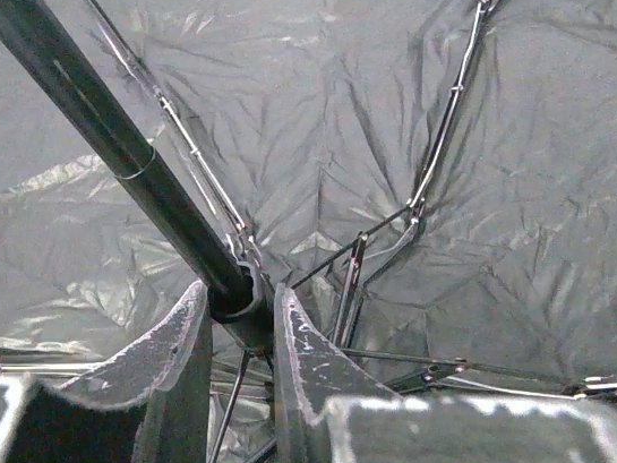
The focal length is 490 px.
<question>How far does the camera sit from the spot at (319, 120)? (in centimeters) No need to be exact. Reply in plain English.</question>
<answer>Somewhere near 30 centimetres.</answer>
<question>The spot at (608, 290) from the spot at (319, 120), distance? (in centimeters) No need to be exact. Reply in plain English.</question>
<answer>That's roughly 17 centimetres.</answer>
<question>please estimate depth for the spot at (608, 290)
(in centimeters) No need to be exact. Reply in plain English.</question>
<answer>Depth: 23 centimetres.</answer>
